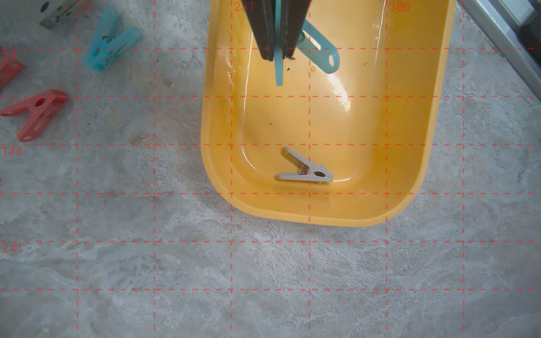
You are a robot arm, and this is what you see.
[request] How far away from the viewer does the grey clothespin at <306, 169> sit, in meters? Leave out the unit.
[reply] 0.194
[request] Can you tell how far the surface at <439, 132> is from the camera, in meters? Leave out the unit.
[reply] 0.206
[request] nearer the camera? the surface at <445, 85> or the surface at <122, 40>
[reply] surface at <122, 40>
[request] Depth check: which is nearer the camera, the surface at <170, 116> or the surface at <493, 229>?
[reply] surface at <170, 116>
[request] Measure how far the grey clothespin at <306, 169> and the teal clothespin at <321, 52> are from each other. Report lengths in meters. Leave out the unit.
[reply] 0.108
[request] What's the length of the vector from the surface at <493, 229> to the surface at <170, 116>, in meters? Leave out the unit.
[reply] 0.380
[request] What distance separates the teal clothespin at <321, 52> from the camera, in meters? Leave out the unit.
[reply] 0.187
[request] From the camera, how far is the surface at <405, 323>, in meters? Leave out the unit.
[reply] 0.228
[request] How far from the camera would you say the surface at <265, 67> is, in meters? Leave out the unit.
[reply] 0.187
